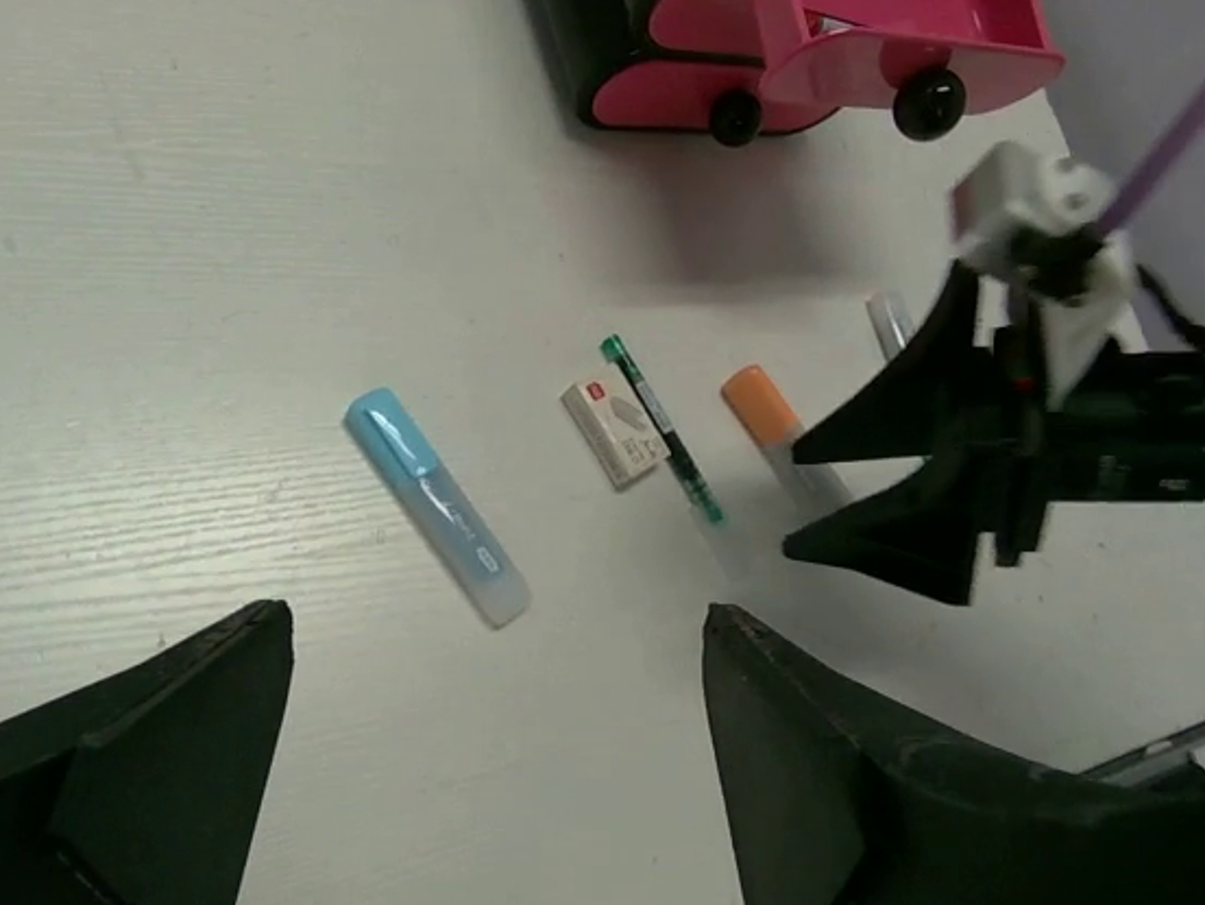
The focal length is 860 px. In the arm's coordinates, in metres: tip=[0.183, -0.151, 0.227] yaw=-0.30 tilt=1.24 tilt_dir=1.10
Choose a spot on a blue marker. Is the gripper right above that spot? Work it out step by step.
Blue marker: pixel (378, 419)
Spot straight below the gripper: (272, 723)
Offset right in the picture ≈ 0.030 m
Offset up in the picture ≈ 0.129 m
Picture right, in the arm's axes = (cos(yaw), sin(yaw)) = (cos(-0.30), sin(-0.30)) = (0.955, -0.296)
Picture up, in the arm's axes = (-sin(yaw), cos(yaw)) = (0.296, 0.955)
Move = offset right * picture right + offset up * picture up = 0.030 * (0.955, -0.296) + 0.129 * (0.296, 0.955) = (0.067, 0.114) m
Goal = tip + move = (0.183, -0.151) + (0.067, 0.114) = (0.250, -0.037) m
Distance to move = sqrt(0.067^2 + 0.114^2) = 0.132 m
Lined up (within 0.02 m)? 0.132 >= 0.02, so no
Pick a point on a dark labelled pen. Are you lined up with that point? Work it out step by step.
Dark labelled pen: pixel (687, 474)
Spot straight below the gripper: (272, 723)
Offset right in the picture ≈ 0.196 m
Offset up in the picture ≈ 0.133 m
Picture right, in the arm's axes = (cos(yaw), sin(yaw)) = (cos(-0.30), sin(-0.30)) = (0.955, -0.296)
Picture up, in the arm's axes = (-sin(yaw), cos(yaw)) = (0.296, 0.955)
Move = offset right * picture right + offset up * picture up = 0.196 * (0.955, -0.296) + 0.133 * (0.296, 0.955) = (0.227, 0.069) m
Goal = tip + move = (0.183, -0.151) + (0.227, 0.069) = (0.410, -0.082) m
Distance to move = sqrt(0.227^2 + 0.069^2) = 0.237 m
Lined up (within 0.02 m)? 0.237 >= 0.02, so no
